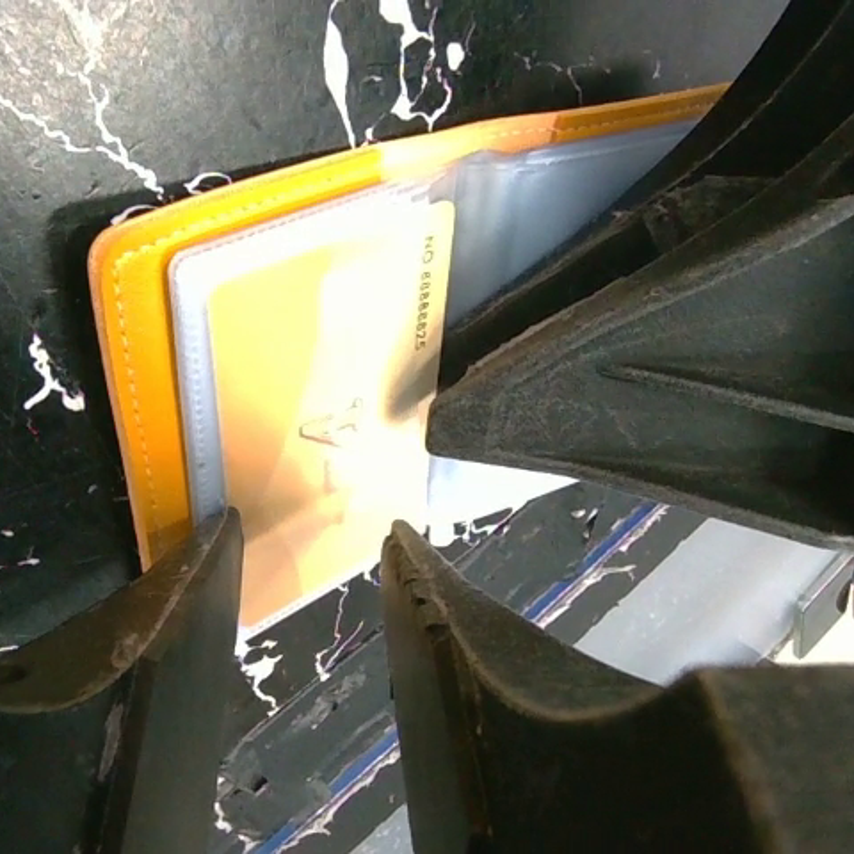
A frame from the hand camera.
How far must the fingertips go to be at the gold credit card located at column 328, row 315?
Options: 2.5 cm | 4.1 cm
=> 4.1 cm
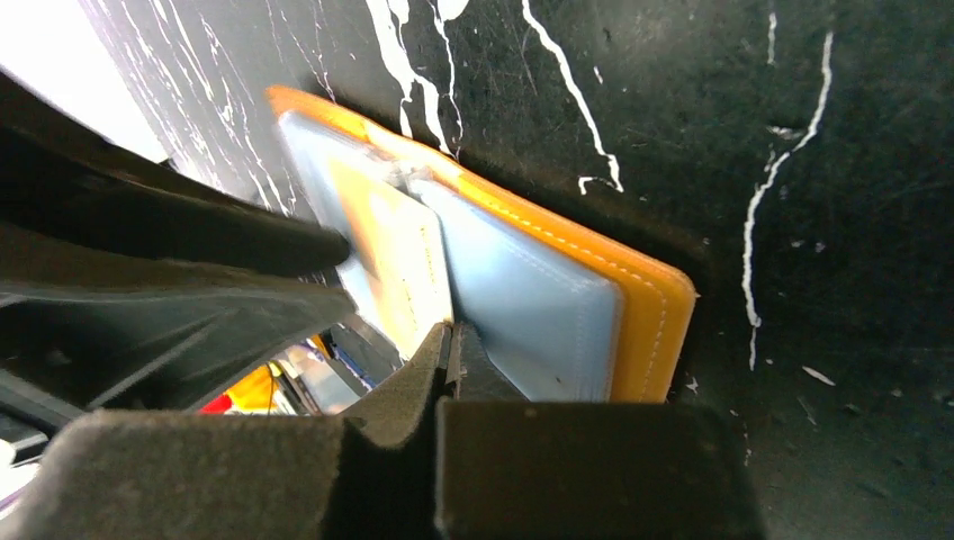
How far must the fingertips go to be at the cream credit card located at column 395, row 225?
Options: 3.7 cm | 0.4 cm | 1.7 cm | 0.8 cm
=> 3.7 cm
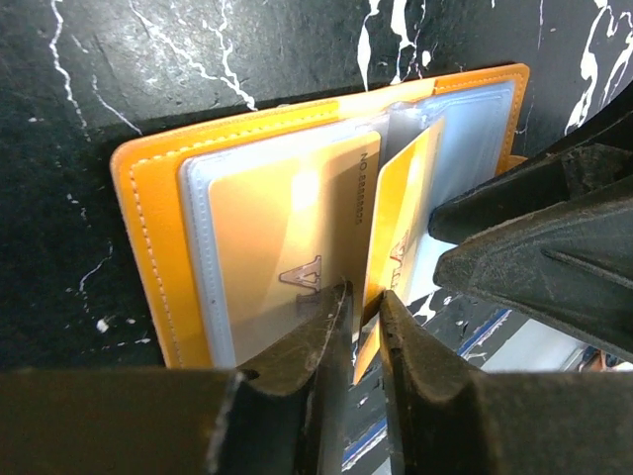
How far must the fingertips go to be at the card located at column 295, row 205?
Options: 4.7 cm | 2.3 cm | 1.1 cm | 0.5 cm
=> 4.7 cm
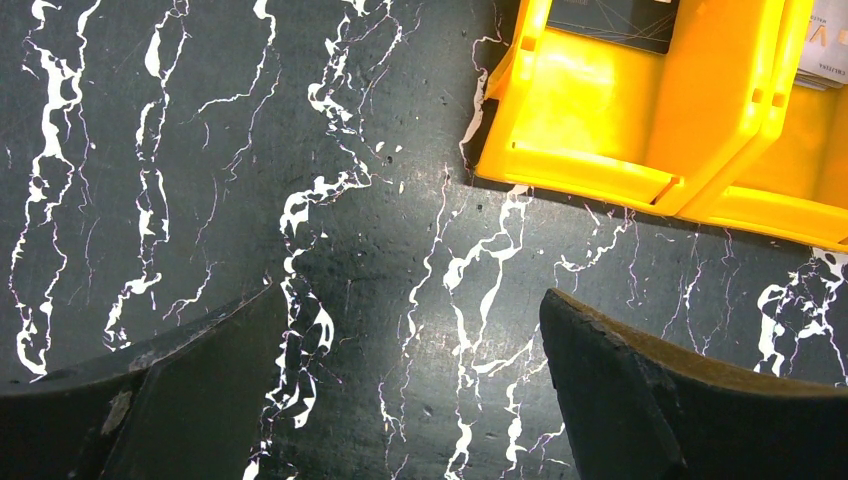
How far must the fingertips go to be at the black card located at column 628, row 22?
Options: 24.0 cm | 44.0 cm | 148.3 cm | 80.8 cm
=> 24.0 cm
